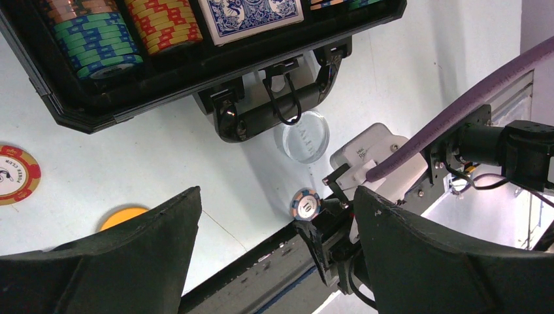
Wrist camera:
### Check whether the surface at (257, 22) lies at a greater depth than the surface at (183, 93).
yes

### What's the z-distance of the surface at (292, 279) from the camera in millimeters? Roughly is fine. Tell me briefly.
That's 335 millimetres.

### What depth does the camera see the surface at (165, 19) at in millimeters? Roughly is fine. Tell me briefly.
Maybe 176 millimetres.

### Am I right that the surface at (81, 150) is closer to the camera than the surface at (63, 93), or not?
no

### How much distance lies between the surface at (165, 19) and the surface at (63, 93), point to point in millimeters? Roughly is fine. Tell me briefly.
Best guess: 74 millimetres.

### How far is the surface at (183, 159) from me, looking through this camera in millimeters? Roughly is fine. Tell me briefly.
Looks like 244 millimetres.

